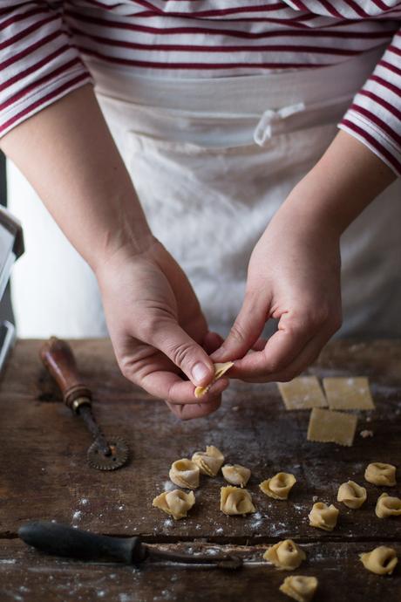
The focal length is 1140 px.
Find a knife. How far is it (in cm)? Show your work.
Pixel: (109, 547)
Edge pixels: (18, 533), (241, 564)
Apparent size = √((241 - 18)² + (564 - 533)²) = 225 px
Physical size ≈ 17.8 cm
Distance from the camera = focal length × physical size / apparent size = 1140 × 17.8 / 225 = 90.2 cm
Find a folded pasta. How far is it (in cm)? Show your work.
Pixel: (174, 502)
Edge pixels: (152, 502), (194, 502)
Apparent size = 194 - 152 = 42 px
Physical size ≈ 3.6 cm
Distance from the camera = focal length × physical size / apparent size = 1140 × 3.6 / 42 = 97.7 cm
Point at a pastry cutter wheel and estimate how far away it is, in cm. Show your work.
Pixel: (81, 405)
Edge pixels: (48, 340), (114, 469)
Apparent size = √((114 - 48)² + (469 - 340)²) = 145 px
Physical size ≈ 13.5 cm
Distance from the camera = focal length × physical size / apparent size = 1140 × 13.5 / 145 = 106.1 cm
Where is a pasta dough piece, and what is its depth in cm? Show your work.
Pixel: (348, 393)
Edge pixels: (323, 386), (372, 400)
Apparent size = √((372 - 323)² + (400 - 386)²) = 51 px
Physical size ≈ 4.9 cm
Distance from the camera = focal length × physical size / apparent size = 1140 × 4.9 / 51 = 109.5 cm
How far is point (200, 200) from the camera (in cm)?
122.1
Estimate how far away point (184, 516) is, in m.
0.95
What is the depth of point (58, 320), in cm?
137.5
